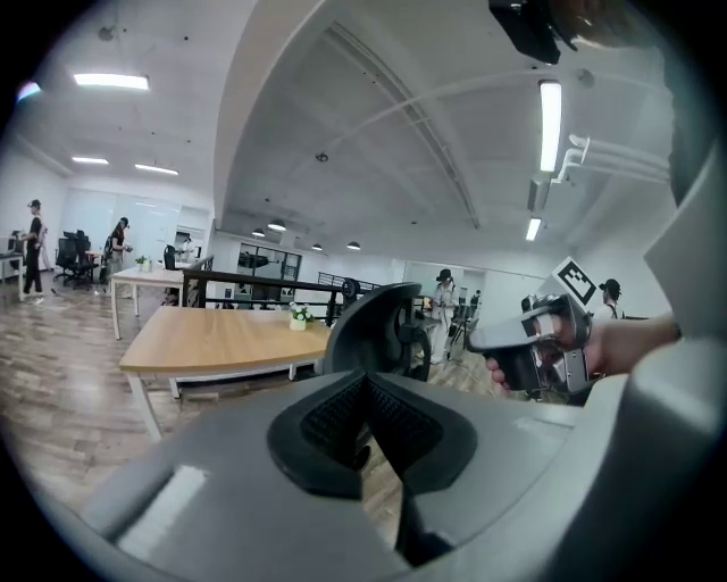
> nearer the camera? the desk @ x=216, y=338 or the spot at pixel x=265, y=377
the desk @ x=216, y=338
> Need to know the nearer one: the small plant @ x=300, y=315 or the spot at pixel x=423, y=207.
the small plant @ x=300, y=315
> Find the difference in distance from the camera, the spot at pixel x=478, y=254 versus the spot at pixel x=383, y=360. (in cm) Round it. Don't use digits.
four hundred thirty-three centimetres
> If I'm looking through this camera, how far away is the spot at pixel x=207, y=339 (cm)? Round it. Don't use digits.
sixty-eight centimetres
